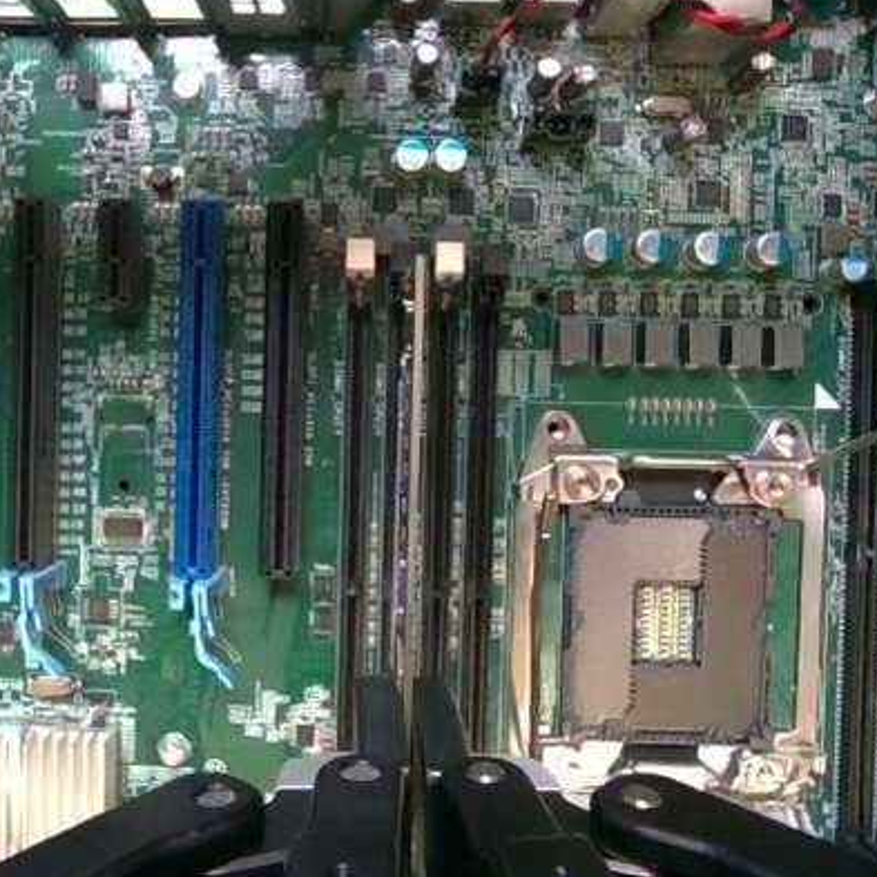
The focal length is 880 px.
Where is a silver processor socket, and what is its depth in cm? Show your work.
Location: (670, 621)
Endpoints: (507, 611), (822, 621)
Size in pixels = sqrt((822 - 507)**2 + (621 - 611)**2) = 315 px
Physical size ~ 7.8 cm
Depth = focal length * physical size / size in pixels = 880 * 7.8 / 315 = 21.8 cm
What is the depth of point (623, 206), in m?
0.217
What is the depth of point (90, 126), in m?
0.219
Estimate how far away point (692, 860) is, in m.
0.086
